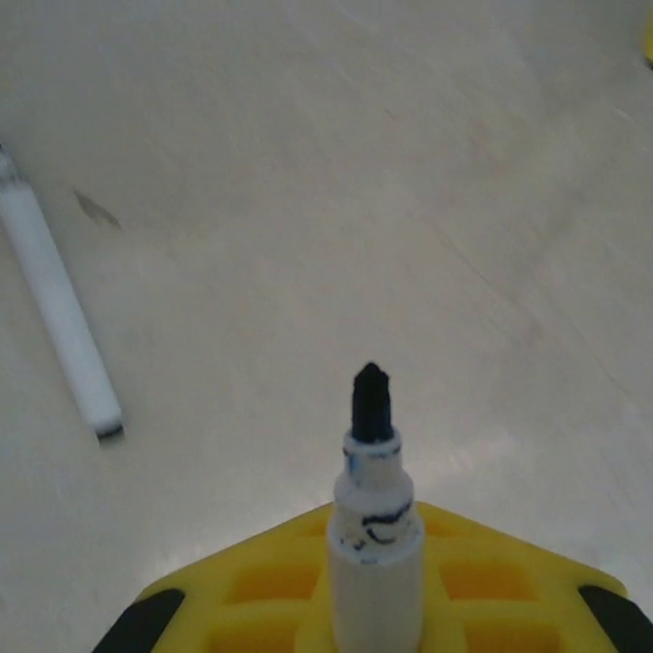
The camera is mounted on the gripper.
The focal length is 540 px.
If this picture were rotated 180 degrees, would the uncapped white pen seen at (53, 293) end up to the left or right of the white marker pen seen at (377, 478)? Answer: Right.
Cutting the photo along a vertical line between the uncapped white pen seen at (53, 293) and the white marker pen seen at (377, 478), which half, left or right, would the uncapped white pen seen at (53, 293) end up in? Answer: Left.
